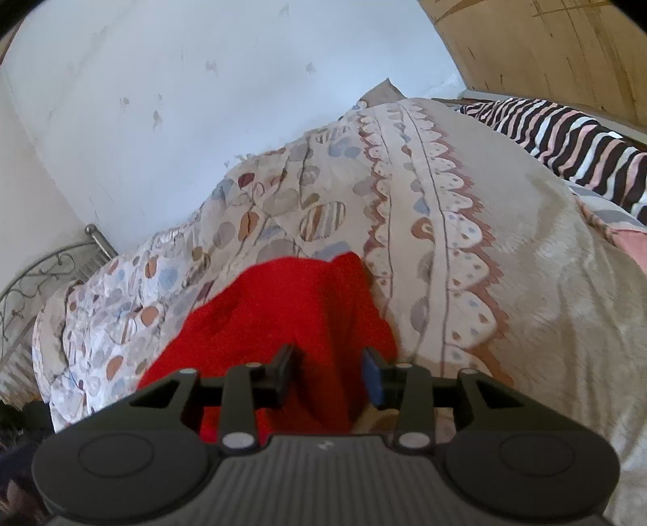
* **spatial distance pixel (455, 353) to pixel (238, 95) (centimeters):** 144.5
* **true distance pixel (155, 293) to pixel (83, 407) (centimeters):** 44.1
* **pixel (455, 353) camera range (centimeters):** 17.0
